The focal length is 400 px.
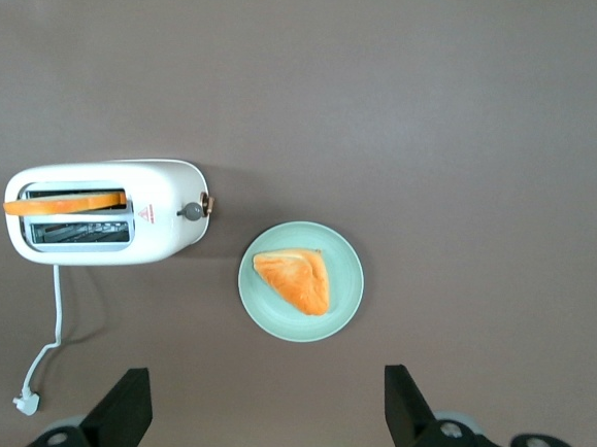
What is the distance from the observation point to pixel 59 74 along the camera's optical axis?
624 mm

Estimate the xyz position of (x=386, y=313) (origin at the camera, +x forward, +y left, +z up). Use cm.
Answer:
(65.9, -14.5, -15.0)

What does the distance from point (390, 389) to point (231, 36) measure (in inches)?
23.56

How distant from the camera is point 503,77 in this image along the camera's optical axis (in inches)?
23.48

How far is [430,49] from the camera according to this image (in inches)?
23.43

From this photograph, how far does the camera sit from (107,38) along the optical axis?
2.011ft

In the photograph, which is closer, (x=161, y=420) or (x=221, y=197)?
(x=221, y=197)

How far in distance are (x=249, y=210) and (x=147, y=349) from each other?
1.006 ft

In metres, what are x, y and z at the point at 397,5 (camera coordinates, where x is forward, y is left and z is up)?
(0.588, -0.147, 0.324)

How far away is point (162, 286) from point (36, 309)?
9.17 inches

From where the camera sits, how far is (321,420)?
0.69 metres

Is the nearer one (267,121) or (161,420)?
(267,121)

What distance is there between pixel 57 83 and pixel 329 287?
54.5cm

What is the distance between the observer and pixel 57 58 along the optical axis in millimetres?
621

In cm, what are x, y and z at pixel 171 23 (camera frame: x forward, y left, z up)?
(60.5, 19.4, 30.8)

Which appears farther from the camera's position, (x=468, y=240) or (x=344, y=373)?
(x=344, y=373)

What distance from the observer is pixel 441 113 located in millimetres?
608

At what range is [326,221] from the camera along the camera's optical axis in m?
0.64

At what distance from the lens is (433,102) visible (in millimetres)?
606

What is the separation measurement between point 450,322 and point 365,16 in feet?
1.65

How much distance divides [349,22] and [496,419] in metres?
0.70
